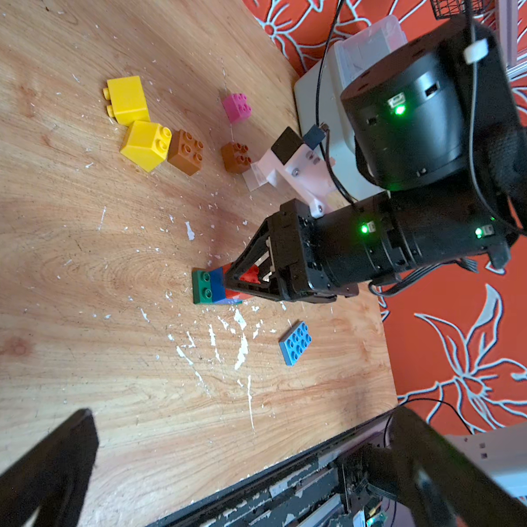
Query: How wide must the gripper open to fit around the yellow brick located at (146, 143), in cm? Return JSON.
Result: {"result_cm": 4}
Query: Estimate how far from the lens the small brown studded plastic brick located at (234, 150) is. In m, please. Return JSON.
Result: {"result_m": 0.39}
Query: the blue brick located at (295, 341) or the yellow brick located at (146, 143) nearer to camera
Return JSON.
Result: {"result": "yellow brick"}
